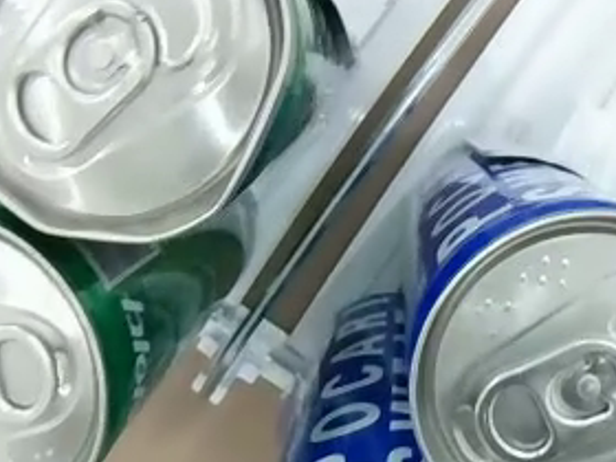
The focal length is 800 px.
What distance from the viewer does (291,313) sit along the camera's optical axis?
24.9cm

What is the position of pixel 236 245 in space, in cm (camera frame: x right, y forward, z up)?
(-1.9, 21.5, -0.4)

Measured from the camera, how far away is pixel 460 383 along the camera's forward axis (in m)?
0.11

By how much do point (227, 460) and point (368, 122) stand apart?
0.404ft

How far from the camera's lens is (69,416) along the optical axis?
11.5 centimetres

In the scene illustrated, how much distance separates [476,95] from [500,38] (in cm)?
1.9

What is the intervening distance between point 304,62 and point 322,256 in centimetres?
13.3

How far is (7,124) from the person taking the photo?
0.349 feet

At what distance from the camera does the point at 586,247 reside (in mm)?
104

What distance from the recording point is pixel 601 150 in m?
0.23

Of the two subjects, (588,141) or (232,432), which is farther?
(232,432)

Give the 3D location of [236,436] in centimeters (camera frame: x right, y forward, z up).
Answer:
(-2.5, 26.3, -6.8)

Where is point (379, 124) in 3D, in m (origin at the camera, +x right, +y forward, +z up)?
(0.020, 0.235, 0.032)

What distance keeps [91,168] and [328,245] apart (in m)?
0.14

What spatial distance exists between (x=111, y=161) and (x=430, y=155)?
143 millimetres

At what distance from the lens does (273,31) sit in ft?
0.34

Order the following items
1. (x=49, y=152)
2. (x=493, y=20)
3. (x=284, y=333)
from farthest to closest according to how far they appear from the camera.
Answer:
(x=284, y=333) → (x=493, y=20) → (x=49, y=152)

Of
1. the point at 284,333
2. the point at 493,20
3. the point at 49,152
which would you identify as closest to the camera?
the point at 49,152

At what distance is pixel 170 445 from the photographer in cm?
26.6

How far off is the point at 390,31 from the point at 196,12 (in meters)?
0.14

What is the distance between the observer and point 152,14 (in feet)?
0.33

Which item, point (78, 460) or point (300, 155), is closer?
point (78, 460)

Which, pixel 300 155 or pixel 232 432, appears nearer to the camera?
pixel 300 155
